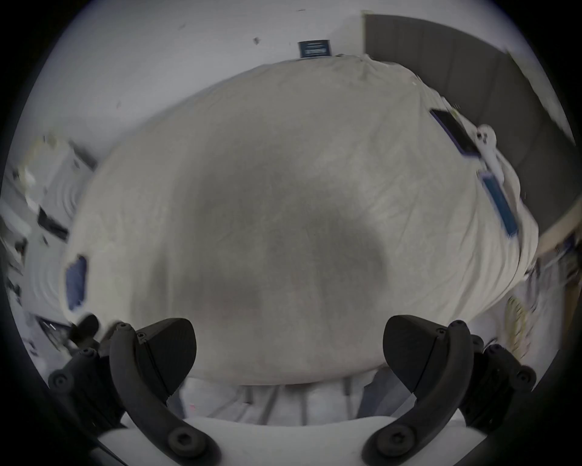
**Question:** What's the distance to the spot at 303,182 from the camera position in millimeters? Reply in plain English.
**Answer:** The z-distance from the camera to the spot at 303,182 is 247mm.

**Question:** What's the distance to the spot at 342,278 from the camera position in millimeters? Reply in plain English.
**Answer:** The distance from the camera to the spot at 342,278 is 190mm.

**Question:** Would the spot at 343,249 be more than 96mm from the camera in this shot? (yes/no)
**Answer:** Yes

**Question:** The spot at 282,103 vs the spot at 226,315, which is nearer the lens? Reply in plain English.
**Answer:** Of the spot at 282,103 and the spot at 226,315, the shallower in depth is the spot at 226,315.

